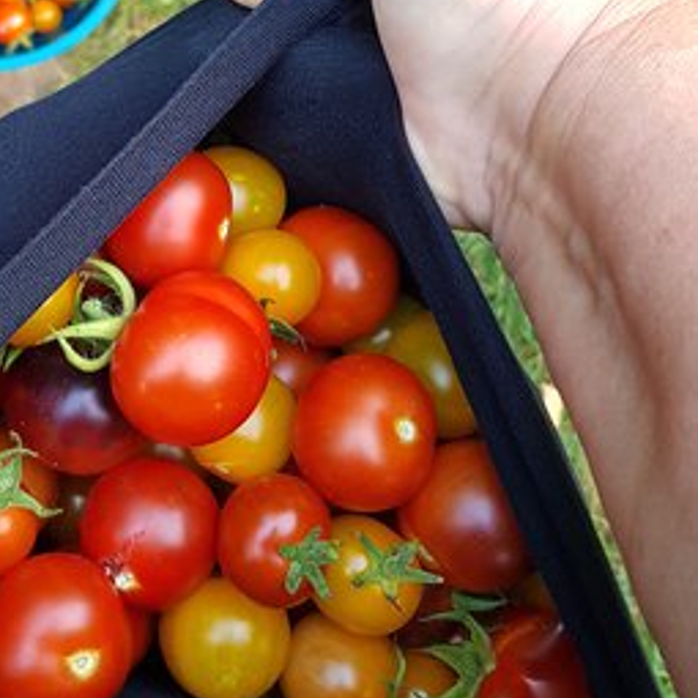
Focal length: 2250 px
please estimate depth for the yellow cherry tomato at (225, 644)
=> About 57.2 cm
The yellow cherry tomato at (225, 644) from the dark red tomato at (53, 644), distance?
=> About 4.9 cm
